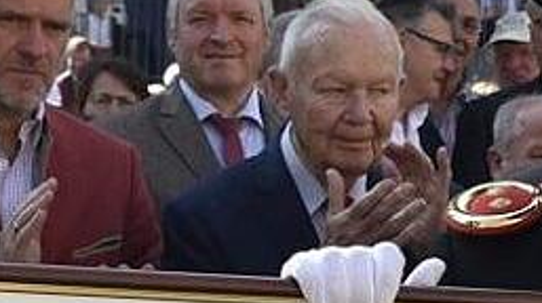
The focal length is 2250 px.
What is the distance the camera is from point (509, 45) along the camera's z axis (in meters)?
10.2

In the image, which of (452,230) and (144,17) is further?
(144,17)

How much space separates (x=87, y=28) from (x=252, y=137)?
1378 centimetres

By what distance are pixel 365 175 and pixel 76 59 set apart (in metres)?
7.70

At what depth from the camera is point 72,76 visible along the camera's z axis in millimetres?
12046

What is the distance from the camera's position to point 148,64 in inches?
808

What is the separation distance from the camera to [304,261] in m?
3.60

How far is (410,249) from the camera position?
463 cm

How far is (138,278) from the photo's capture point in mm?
3578

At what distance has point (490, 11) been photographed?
66.7ft

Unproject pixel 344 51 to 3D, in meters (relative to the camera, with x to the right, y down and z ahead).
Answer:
(0.20, -0.27, 6.00)

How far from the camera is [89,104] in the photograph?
404 inches

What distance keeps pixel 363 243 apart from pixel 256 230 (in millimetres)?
703

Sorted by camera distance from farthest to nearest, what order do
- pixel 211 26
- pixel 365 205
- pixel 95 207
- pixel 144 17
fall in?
1. pixel 144 17
2. pixel 211 26
3. pixel 95 207
4. pixel 365 205

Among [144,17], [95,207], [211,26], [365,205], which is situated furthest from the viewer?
[144,17]

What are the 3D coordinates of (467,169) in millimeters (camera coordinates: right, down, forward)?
(730, 67, 8368)

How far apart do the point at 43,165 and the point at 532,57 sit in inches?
176

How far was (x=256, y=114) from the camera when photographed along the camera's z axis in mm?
7396

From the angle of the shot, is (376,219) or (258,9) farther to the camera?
(258,9)

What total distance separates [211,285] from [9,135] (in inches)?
106

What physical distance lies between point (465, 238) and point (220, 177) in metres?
1.58

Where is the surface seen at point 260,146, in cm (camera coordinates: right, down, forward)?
(-3, -2, 738)
